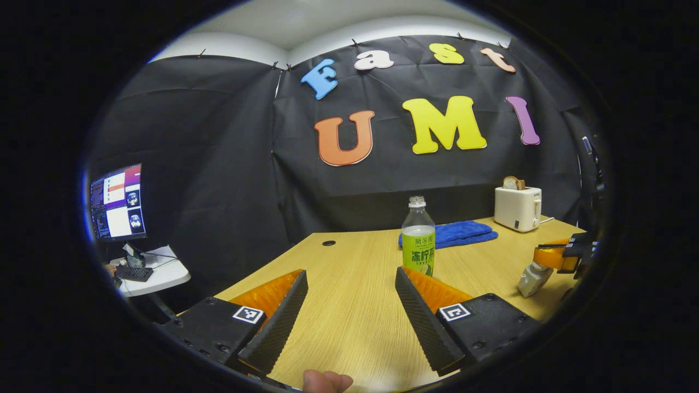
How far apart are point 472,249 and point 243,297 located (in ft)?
1.686

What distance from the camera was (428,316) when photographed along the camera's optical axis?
68mm

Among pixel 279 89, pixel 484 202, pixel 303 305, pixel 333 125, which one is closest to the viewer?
pixel 303 305

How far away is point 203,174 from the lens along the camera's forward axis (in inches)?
22.66

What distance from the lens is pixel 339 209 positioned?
0.757 metres

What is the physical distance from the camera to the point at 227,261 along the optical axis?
60.8cm

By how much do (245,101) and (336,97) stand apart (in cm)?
53.9

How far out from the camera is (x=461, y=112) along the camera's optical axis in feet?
1.788

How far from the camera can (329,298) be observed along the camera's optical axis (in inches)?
11.23

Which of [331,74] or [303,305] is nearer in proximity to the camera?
[303,305]

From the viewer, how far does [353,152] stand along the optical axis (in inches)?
28.93

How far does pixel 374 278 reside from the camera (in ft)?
1.146

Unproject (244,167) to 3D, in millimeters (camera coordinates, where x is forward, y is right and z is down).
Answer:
(730, -512, -180)

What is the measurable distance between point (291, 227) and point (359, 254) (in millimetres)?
488

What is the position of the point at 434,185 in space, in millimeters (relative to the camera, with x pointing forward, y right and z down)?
(609, 325, -65)

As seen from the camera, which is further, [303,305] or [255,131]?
[255,131]

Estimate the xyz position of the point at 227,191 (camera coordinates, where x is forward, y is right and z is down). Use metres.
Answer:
(0.656, -0.558, -0.046)

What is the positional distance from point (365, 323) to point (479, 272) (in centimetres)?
26.5

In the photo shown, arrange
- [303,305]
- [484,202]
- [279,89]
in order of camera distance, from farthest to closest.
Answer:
[279,89] > [484,202] > [303,305]

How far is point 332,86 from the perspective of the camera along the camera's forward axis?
777mm

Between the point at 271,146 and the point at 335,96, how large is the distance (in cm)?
46.0

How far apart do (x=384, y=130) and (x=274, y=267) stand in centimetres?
71.2

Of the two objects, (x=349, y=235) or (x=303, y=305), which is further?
(x=349, y=235)
